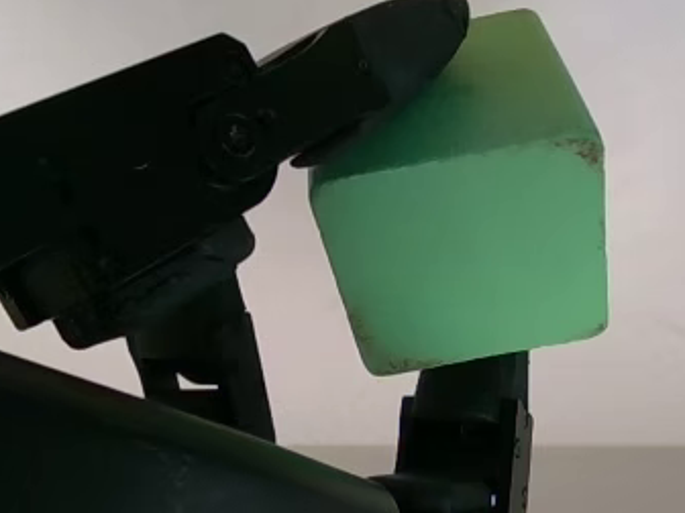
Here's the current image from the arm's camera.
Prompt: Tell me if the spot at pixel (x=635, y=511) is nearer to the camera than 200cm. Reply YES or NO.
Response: YES.

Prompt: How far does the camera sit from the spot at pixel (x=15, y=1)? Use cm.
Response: The spot at pixel (x=15, y=1) sits about 31.5cm away.

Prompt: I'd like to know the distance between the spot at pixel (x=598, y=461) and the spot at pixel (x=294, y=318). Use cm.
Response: Around 42.7cm.

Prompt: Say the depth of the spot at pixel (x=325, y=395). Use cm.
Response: Depth: 63.1cm.

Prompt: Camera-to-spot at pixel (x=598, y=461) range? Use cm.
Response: Approximately 79.9cm.

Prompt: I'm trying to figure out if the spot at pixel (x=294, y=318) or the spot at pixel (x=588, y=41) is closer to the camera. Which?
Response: The spot at pixel (x=588, y=41) is nearer.

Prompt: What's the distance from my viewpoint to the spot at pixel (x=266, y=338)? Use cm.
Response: Maybe 55.0cm.

